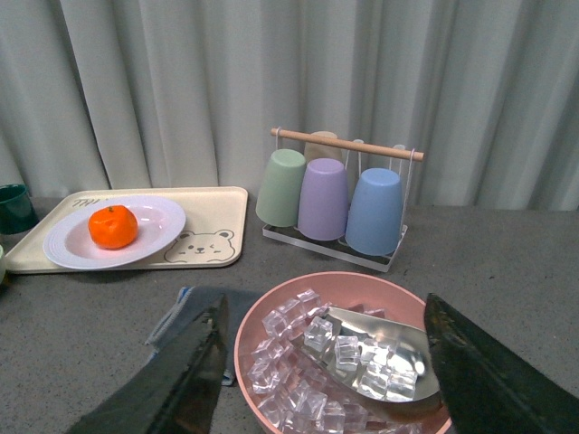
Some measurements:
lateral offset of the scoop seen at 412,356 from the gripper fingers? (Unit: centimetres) right: 9.9 centimetres
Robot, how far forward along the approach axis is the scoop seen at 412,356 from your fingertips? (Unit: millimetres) 136 millimetres
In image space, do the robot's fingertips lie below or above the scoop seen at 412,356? above
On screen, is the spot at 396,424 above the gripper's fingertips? no
